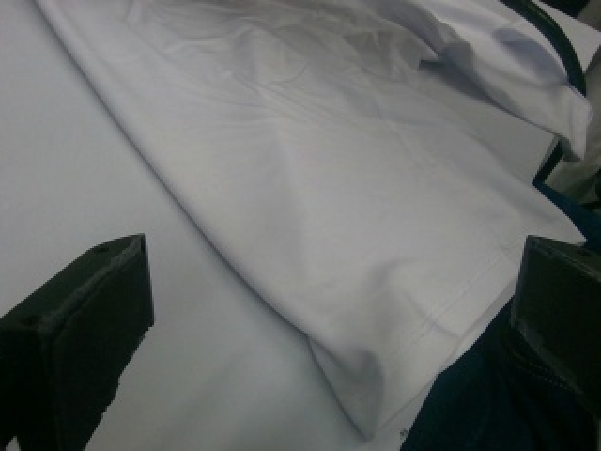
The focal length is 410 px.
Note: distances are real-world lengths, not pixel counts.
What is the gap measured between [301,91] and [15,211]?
163 millimetres

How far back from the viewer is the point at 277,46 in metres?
0.272

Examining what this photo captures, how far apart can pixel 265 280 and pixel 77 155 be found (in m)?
0.098

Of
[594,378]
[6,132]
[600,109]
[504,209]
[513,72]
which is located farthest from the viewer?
[600,109]

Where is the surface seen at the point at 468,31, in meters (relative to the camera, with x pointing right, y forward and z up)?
(0.159, 0.385, 0.184)

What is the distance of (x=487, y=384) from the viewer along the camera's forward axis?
0.815ft

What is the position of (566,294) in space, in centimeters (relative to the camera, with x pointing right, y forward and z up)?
(5.2, 7.9, -1.3)

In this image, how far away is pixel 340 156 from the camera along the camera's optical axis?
0.716ft

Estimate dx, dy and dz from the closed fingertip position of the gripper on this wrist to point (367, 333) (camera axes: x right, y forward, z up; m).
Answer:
(0.017, 0.045, -0.034)

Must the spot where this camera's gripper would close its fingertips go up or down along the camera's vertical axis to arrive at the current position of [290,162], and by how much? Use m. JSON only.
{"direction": "up", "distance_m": 0.039}

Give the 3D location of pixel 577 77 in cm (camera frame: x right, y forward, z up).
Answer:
(25.3, 37.2, 13.5)

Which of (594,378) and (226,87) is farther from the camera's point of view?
(226,87)

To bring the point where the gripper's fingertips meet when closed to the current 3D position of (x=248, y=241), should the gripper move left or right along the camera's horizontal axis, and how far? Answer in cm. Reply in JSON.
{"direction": "left", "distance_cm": 3.0}

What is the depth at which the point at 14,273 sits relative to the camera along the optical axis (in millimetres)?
136

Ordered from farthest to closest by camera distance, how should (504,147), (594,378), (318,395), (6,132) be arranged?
(504,147) → (6,132) → (318,395) → (594,378)

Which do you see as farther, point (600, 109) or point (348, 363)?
point (600, 109)

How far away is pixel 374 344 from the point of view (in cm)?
15.6

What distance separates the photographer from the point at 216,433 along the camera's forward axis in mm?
127

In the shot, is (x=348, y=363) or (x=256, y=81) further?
(x=256, y=81)

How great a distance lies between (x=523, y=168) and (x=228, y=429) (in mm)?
240

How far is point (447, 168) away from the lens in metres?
0.236

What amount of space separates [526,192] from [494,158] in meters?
0.030

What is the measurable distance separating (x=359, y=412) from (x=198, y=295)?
2.78 inches

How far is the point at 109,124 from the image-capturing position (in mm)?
188

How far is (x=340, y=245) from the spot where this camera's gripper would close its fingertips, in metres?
0.068

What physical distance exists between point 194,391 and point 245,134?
126 mm

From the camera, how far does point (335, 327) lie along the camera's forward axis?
0.511 feet
